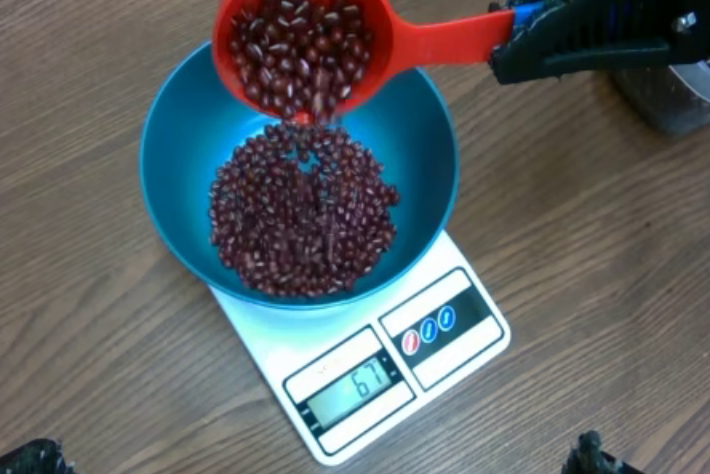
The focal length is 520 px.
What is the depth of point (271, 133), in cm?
33.5
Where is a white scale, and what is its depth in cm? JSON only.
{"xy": [458, 343], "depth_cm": 33.8}
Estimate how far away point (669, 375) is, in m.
0.36
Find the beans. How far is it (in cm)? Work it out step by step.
Position in the image: (299, 213)
Edges: (212, 205), (390, 217)
Apparent span = √((390 - 212)² + (217 - 205)²) = 178 px
Real span ≈ 11.1 cm
Depth = focal length × real span / apparent span = 520 × 11.1 / 178 = 32.4 cm
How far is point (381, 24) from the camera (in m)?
0.18
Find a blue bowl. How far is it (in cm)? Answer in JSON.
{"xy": [424, 149], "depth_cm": 30.5}
